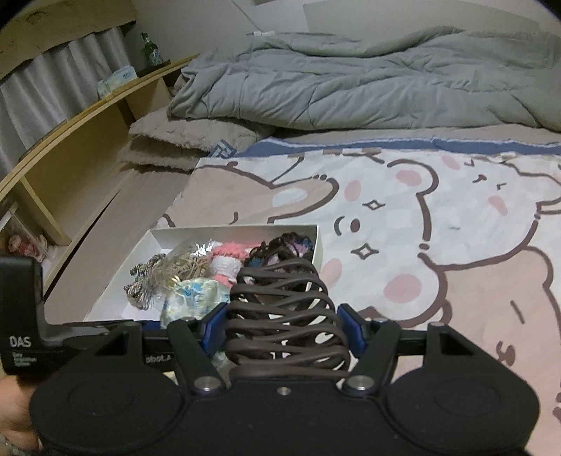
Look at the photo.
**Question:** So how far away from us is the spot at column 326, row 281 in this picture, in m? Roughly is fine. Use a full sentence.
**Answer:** The distance between the lens and the spot at column 326, row 281 is 0.32 m.

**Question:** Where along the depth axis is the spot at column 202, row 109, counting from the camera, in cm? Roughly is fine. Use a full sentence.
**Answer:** The depth of the spot at column 202, row 109 is 62 cm.

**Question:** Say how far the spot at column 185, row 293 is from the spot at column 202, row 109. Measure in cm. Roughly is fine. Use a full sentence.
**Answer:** The estimated distance from the spot at column 202, row 109 to the spot at column 185, row 293 is 58 cm.

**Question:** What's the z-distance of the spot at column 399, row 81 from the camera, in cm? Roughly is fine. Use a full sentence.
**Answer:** In camera coordinates, the spot at column 399, row 81 has a depth of 56 cm.

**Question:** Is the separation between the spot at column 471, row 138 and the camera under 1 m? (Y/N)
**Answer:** Y

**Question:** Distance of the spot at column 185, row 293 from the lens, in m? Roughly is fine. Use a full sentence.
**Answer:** In this image, the depth of the spot at column 185, row 293 is roughly 0.24 m.

